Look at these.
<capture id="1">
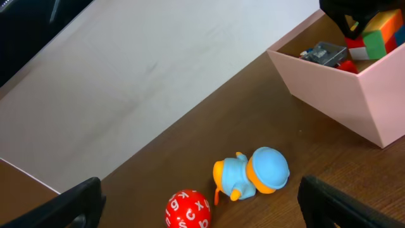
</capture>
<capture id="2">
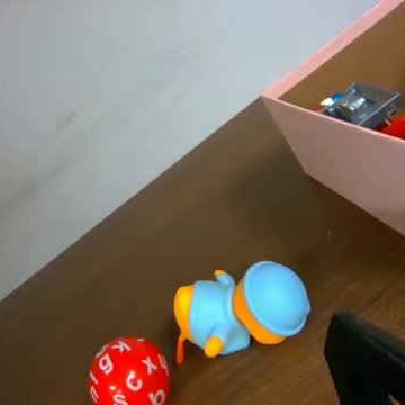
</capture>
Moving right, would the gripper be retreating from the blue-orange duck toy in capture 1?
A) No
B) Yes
A
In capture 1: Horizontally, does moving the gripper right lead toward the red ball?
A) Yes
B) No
B
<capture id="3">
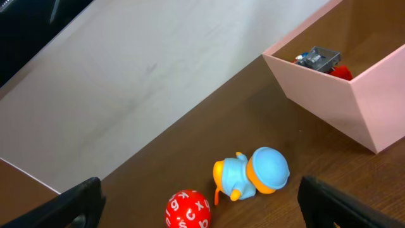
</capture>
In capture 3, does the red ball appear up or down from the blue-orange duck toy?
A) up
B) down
B
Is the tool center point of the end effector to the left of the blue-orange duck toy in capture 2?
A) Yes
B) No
A
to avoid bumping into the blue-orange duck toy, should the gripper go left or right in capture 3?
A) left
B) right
A
